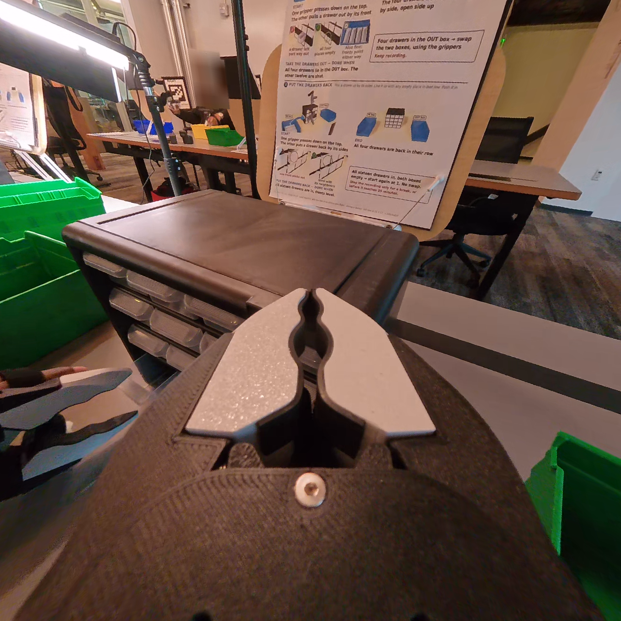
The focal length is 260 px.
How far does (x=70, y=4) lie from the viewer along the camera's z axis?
4297 mm

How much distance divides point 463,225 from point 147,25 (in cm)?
592.7

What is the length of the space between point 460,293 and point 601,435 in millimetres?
1712

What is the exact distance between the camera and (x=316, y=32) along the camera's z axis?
1.190 feet

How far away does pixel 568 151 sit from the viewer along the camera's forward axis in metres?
3.163

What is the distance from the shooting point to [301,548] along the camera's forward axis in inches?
1.68

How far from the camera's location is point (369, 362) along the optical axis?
0.084 metres

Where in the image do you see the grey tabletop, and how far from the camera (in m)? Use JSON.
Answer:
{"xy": [504, 329], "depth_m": 0.467}

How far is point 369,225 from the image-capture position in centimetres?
24.9

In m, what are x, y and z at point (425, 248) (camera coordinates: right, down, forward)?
(1.050, -0.561, 2.373)

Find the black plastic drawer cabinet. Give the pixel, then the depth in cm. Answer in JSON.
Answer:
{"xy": [242, 242], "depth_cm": 20.5}

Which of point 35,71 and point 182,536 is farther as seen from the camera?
point 35,71

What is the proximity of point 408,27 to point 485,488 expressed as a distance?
471mm

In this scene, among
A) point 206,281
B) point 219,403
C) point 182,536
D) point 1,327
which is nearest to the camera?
point 182,536

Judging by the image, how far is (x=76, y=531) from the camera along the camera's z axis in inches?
1.87

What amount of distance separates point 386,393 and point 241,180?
470.1 centimetres

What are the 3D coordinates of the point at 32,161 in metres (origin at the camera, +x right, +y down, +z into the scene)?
(-0.954, -0.511, 0.896)

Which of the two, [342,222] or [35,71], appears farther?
[35,71]

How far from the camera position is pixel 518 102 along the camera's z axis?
13.762ft
